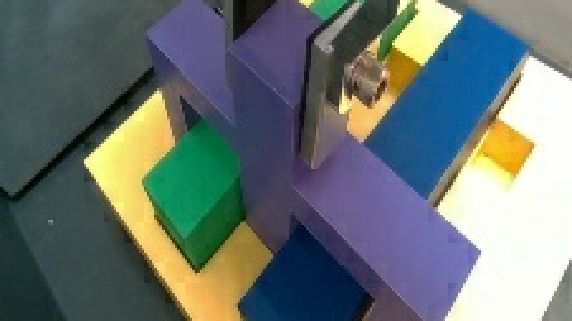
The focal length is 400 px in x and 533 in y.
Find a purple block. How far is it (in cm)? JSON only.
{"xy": [267, 64], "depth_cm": 13.2}
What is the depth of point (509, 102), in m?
0.232
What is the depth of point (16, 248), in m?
0.275
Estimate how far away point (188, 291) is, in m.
0.205
